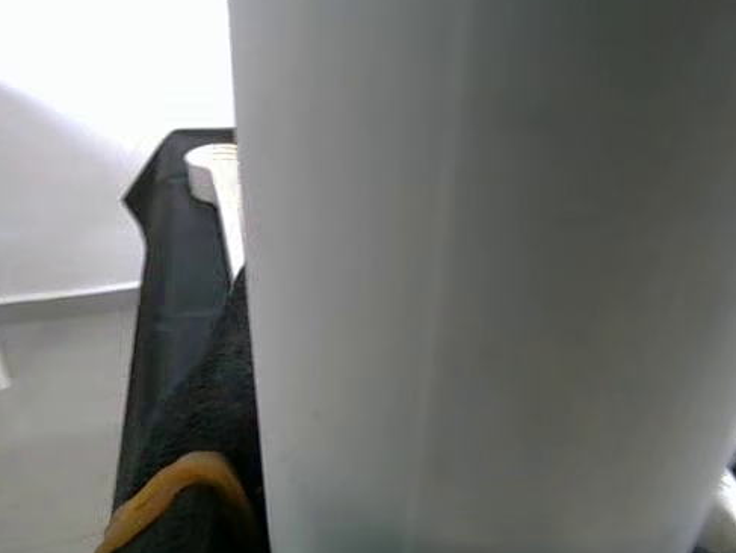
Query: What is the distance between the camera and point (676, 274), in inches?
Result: Approximately 1.8 inches.
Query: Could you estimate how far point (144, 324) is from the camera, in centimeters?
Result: Looks like 35.0 centimeters.
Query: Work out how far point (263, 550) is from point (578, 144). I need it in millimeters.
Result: Best guess: 55 millimeters.
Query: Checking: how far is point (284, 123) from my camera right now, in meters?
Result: 0.049 meters from the camera.
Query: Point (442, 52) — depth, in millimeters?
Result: Roughly 40 millimeters.
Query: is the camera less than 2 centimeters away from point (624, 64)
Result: No
